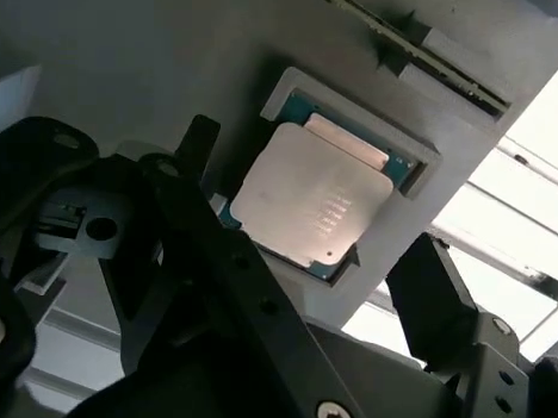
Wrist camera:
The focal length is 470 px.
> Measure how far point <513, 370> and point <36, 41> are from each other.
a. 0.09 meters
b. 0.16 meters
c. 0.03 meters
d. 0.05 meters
b. 0.16 meters
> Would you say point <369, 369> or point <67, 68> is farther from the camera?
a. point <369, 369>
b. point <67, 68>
b. point <67, 68>
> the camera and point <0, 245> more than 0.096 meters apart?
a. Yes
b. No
b. No
